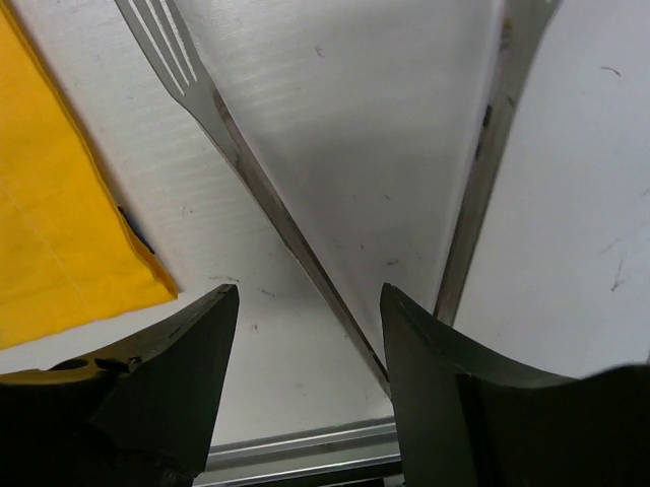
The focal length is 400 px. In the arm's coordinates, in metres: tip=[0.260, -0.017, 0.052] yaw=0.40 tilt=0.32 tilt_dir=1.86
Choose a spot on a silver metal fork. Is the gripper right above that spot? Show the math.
Silver metal fork: pixel (156, 24)
Where the gripper would land: (308, 233)
Error right in the picture ≈ -0.051 m
Error up in the picture ≈ 0.087 m
Picture right, in the arm's axes = (cos(yaw), sin(yaw)) = (cos(0.40), sin(0.40)) = (0.921, 0.389)
Picture up, in the arm's axes = (-sin(yaw), cos(yaw)) = (-0.389, 0.921)
Move = error right * picture right + error up * picture up = -0.051 * (0.921, 0.389) + 0.087 * (-0.389, 0.921) = (-0.081, 0.060) m
Target = tip + move = (0.260, -0.017) + (-0.081, 0.060) = (0.179, 0.043) m
Distance to move = sqrt((-0.081)^2 + 0.060^2) = 0.101 m
Lined up (within 0.02 m)? 0.101 >= 0.02, so no
